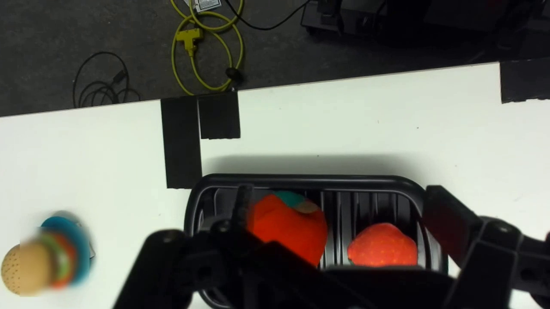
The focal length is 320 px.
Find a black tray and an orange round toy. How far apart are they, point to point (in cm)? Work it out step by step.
Black tray: pixel (362, 201), depth: about 29.3 cm
Orange round toy: pixel (380, 247), depth: about 26.5 cm
Offset across the image: about 3.6 cm
Depth offset = 29.3 - 26.5 = 2.8 cm
Distance = sqrt(offset across the image^2 + depth offset^2) = sqrt(3.6^2 + 2.8^2) = 4.6 cm
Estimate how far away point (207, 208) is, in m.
0.355
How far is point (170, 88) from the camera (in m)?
1.367
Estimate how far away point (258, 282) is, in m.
0.093
